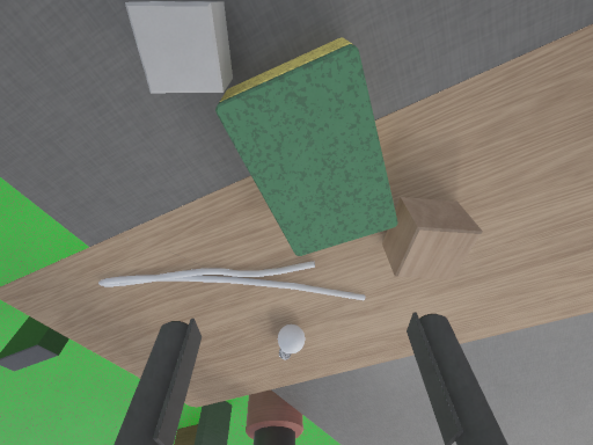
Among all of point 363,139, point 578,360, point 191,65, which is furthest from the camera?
point 578,360

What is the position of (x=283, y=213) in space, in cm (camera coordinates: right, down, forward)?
(-0.8, -0.5, 17.8)

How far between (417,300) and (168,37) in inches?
11.28

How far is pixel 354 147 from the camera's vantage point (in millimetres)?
153

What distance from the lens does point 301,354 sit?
0.34 meters

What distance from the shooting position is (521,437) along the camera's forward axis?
1.855 feet

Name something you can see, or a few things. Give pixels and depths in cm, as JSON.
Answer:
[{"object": "block", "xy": [182, 45], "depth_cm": 12.2}, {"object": "bulb", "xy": [290, 341], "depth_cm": 28.4}, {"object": "sponge", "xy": [313, 147], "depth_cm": 15.2}]

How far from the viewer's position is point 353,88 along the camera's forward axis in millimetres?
135

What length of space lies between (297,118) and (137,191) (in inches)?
5.14

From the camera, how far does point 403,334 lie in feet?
1.07

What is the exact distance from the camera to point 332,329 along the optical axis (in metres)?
0.32

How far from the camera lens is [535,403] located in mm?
463

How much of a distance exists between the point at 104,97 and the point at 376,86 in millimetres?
155

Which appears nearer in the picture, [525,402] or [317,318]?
[317,318]

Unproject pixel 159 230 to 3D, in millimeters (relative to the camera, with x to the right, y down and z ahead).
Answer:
(-106, 6, 224)

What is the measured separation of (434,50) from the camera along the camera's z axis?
156 mm

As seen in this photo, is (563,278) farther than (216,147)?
Yes

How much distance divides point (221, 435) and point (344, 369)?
94.74 inches
